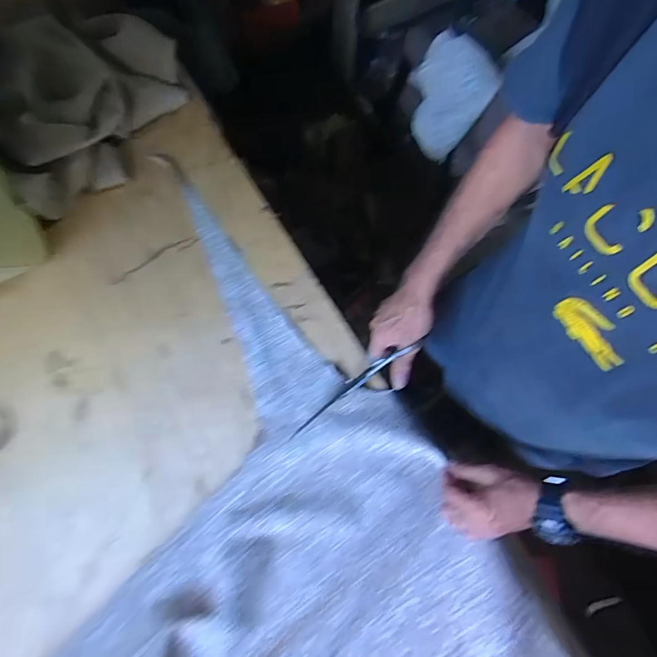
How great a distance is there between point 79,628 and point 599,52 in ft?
2.627

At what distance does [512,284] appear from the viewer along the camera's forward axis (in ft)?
1.199

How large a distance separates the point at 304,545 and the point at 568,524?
0.334 metres

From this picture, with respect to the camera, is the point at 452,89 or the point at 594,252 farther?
the point at 452,89

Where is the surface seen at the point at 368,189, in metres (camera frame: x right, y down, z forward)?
(0.158, -0.546, 1.567)

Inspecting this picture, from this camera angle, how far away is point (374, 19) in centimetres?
153.2

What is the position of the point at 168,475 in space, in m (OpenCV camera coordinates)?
(-0.230, 0.211, 0.574)

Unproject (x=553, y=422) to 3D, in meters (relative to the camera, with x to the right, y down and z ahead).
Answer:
(0.223, 0.093, 0.396)

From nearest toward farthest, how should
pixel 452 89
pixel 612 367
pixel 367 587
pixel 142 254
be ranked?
pixel 612 367
pixel 367 587
pixel 142 254
pixel 452 89

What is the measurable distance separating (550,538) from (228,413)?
0.449 meters

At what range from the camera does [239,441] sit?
57.9cm

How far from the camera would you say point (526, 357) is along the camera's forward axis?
37.6 centimetres

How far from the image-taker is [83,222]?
65.7cm

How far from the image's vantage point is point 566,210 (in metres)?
0.282

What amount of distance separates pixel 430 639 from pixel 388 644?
0.182 ft

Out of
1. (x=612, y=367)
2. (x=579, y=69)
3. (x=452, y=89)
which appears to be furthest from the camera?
(x=452, y=89)

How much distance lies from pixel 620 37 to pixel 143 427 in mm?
649

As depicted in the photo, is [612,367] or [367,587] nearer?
[612,367]

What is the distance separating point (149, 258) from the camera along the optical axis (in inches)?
25.86

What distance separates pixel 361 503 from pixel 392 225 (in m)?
1.264

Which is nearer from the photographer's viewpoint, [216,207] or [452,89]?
[216,207]

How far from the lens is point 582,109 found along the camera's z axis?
0.257 metres

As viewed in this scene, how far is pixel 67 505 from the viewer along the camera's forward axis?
0.581 m
